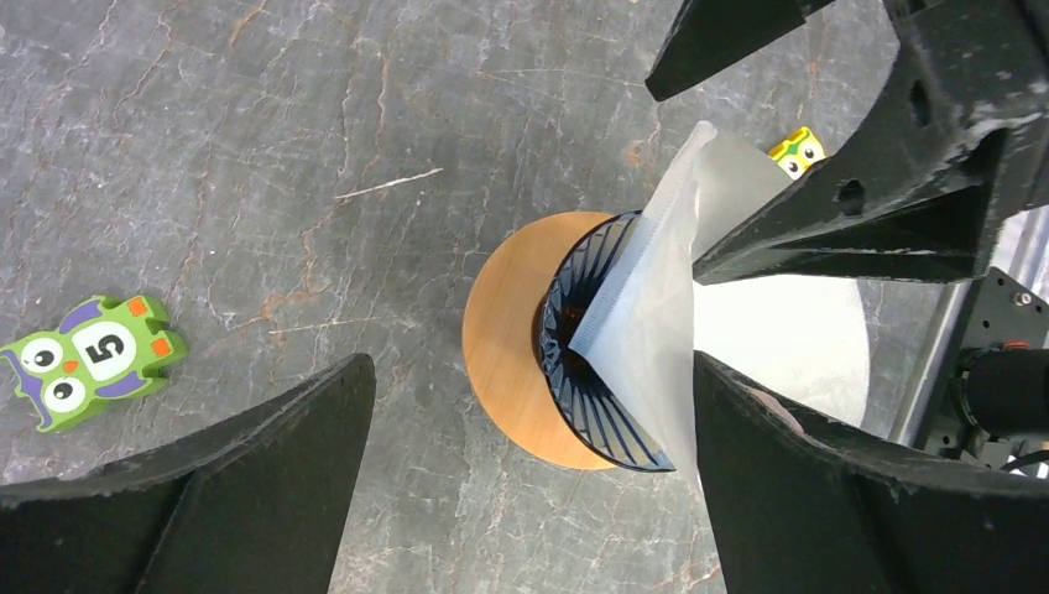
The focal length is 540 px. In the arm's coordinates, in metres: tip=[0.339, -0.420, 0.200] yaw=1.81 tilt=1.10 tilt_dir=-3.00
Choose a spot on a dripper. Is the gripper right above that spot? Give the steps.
Dripper: pixel (580, 371)
Spot straight below the gripper: (489, 383)
Gap right in the picture ≈ 0.030 m
Gap up in the picture ≈ 0.003 m
Picture right, in the arm's axes = (cos(yaw), sin(yaw)) = (cos(1.81), sin(1.81)) = (-0.237, 0.972)
Picture up, in the arm's axes = (-sin(yaw), cos(yaw)) = (-0.972, -0.237)
Move = gap right × picture right + gap up × picture up = 0.030 × (-0.237, 0.972) + 0.003 × (-0.972, -0.237) = (-0.010, 0.028) m
Goal = tip + move = (0.339, -0.420) + (-0.010, 0.028) = (0.329, -0.392) m
Distance to move = √((-0.010)² + 0.028²) = 0.030 m
Lined up (within 0.02 m)? 0.030 ≥ 0.02, so no
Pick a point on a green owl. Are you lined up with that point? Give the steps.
Green owl: pixel (89, 358)
Spot straight below the gripper: (489, 383)
Gap right in the picture ≈ -0.197 m
Gap up in the picture ≈ 0.015 m
Picture right, in the arm's axes = (cos(yaw), sin(yaw)) = (cos(1.81), sin(1.81)) = (-0.237, 0.972)
Picture up, in the arm's axes = (-sin(yaw), cos(yaw)) = (-0.972, -0.237)
Move = gap right × picture right + gap up × picture up = -0.197 × (-0.237, 0.972) + 0.015 × (-0.972, -0.237) = (0.032, -0.195) m
Goal = tip + move = (0.339, -0.420) + (0.032, -0.195) = (0.371, -0.615) m
Distance to move = √(0.032² + (-0.195)²) = 0.198 m
Lined up (within 0.02 m)? 0.198 ≥ 0.02, so no
